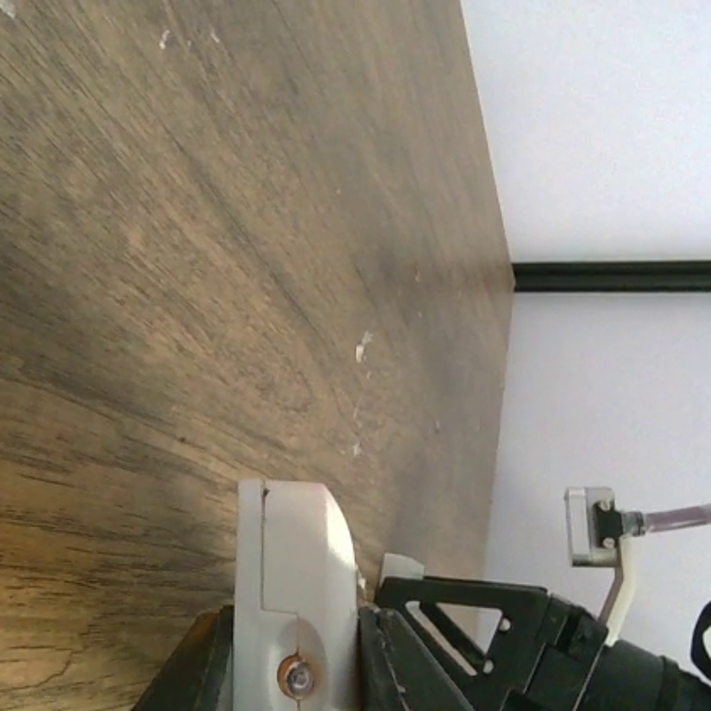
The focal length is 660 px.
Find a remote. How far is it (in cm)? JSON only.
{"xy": [291, 568], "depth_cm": 8.3}
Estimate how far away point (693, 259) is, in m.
0.758
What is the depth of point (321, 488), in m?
0.090
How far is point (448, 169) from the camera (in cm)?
43.9
